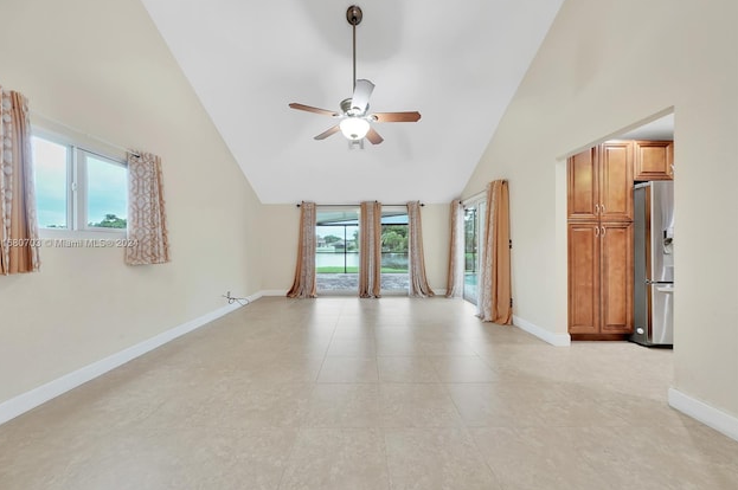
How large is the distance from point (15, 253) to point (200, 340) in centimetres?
193

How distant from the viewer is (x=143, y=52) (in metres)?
2.93

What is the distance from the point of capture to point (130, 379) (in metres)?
2.41

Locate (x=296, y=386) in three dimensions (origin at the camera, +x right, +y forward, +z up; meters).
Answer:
(-0.57, 2.28, -1.11)

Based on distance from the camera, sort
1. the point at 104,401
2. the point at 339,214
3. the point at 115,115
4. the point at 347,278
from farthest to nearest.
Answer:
the point at 347,278, the point at 339,214, the point at 115,115, the point at 104,401

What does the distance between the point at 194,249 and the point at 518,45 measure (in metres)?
4.66

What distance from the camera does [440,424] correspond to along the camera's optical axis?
179cm

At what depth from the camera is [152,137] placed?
10.3 feet

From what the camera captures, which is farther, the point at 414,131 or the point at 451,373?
the point at 414,131

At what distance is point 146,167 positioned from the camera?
2.95 metres

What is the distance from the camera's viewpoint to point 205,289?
162 inches

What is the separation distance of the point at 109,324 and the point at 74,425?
3.40 ft

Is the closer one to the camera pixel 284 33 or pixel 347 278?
pixel 284 33

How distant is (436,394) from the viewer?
2.16 metres

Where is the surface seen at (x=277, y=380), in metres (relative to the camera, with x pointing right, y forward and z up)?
(-0.75, 2.39, -1.12)

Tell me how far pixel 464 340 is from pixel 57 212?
4.02m

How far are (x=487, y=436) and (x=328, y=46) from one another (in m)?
3.86

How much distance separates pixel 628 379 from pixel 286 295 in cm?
564

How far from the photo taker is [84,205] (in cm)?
248

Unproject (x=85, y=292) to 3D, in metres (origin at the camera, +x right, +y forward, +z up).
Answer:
(-2.34, 2.38, -0.40)

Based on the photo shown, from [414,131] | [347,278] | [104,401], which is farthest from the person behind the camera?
[347,278]

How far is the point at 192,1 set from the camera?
2.87 meters

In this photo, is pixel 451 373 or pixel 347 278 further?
pixel 347 278
